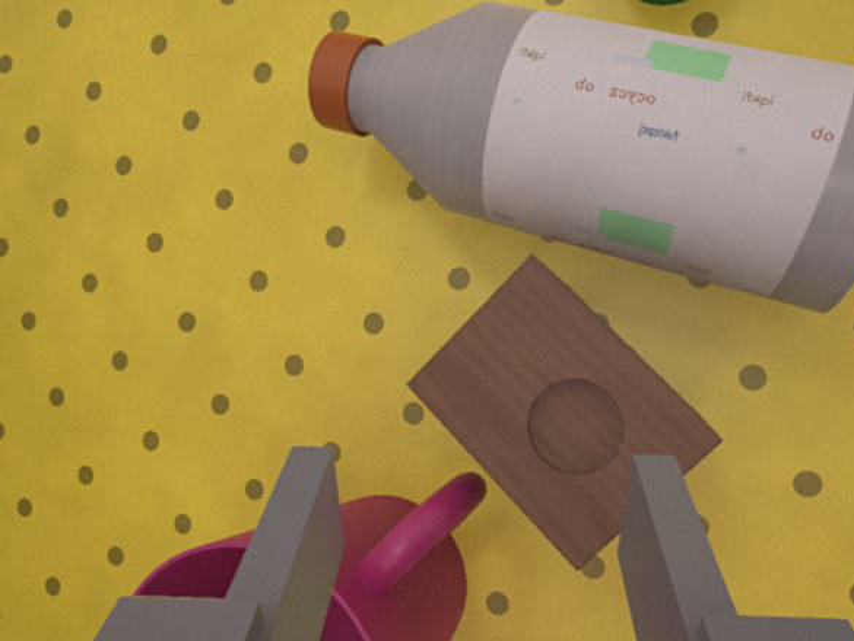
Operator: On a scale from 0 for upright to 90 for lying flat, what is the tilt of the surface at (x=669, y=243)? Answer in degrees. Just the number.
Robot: 32
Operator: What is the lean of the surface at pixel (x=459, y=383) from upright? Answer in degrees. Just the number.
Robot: 90
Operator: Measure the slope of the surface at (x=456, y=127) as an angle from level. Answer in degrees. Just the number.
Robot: 26
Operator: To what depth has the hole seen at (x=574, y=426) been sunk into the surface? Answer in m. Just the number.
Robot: 0.004
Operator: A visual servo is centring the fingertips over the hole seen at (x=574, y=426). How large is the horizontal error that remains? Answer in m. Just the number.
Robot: 0.015
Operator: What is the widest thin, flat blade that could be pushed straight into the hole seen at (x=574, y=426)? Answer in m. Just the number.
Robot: 0.023
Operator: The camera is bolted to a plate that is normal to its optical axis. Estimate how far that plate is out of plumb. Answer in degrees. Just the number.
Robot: 71
